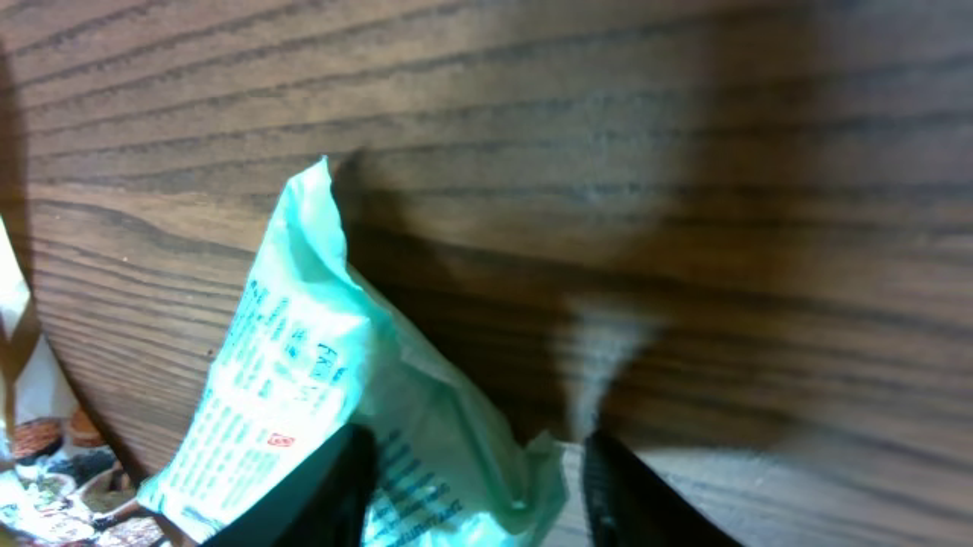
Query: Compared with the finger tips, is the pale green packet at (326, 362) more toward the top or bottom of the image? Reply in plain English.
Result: The pale green packet at (326, 362) is nearer the top of the image than the finger tips.
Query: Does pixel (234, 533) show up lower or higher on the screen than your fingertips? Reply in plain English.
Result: Pixel (234, 533) is lower in the photo.
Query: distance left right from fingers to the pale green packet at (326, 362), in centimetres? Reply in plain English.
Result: The sideways correction needed to align the end effector with the pale green packet at (326, 362) is 2.9 centimetres left.
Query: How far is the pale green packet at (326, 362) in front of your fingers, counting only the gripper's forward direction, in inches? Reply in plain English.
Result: Moving straight along its axis, the tool tip reaches the level of the pale green packet at (326, 362) after 0.2 inches.
